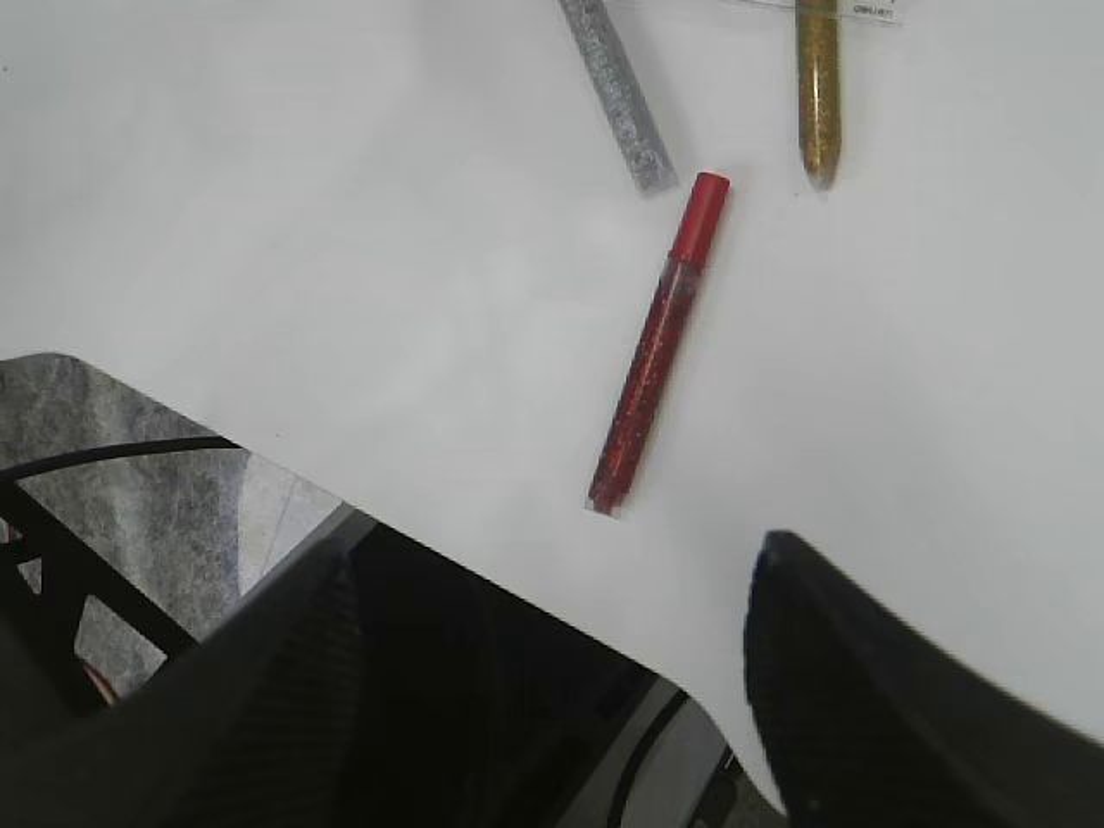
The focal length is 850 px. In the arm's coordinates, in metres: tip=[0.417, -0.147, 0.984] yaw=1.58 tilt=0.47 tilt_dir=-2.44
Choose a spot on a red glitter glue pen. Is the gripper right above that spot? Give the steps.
Red glitter glue pen: pixel (680, 280)
Spot straight below the gripper: (703, 411)
Offset right in the image: about -0.008 m
Offset up in the image: about 0.048 m
Image right, in the arm's axes = (cos(yaw), sin(yaw)) = (cos(1.58), sin(1.58)) = (-0.009, 1.000)
Image up, in the arm's axes = (-sin(yaw), cos(yaw)) = (-1.000, -0.009)
Move = offset right * image right + offset up * image up = -0.008 * (-0.009, 1.000) + 0.048 * (-1.000, -0.009) = (-0.048, -0.008) m
New position = tip + move = (0.417, -0.147) + (-0.048, -0.008) = (0.369, -0.155) m
Distance to move = sqrt((-0.048)^2 + (-0.008)^2) = 0.049 m
Lined up (within 0.02 m)? 0.049 >= 0.02, so no
